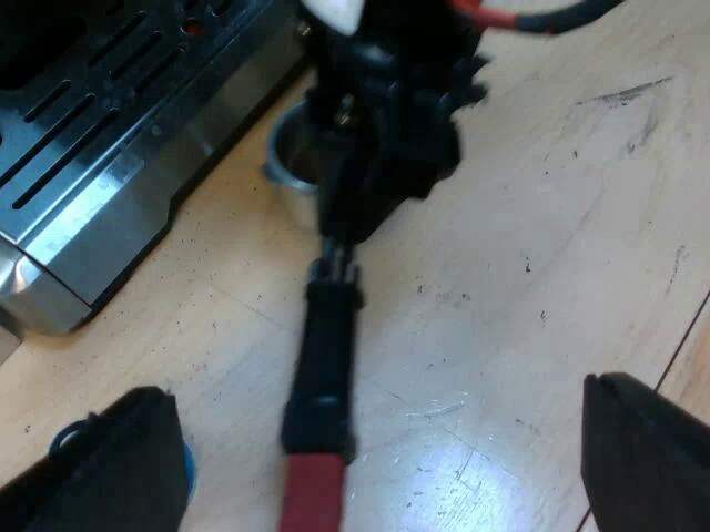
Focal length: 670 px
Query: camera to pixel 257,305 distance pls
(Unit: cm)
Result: 33.7cm
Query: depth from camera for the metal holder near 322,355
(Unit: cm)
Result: 29.5cm
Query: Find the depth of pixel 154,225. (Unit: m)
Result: 0.337m
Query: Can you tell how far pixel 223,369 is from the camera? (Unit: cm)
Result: 32.3cm
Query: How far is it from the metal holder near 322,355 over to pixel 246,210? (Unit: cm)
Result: 10.6cm
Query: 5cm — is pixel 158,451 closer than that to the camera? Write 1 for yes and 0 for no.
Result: 0
